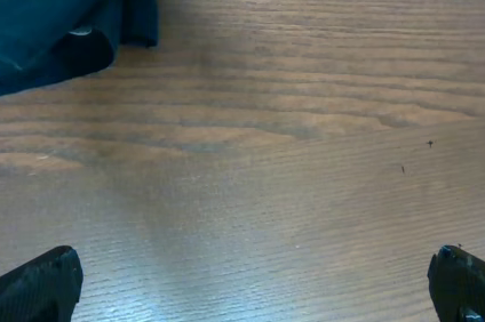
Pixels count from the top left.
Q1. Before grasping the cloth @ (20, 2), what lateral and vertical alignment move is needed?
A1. 124 millimetres left and 50 millimetres up, then it's aligned.

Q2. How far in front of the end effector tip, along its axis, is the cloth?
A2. Looks like 133 millimetres.

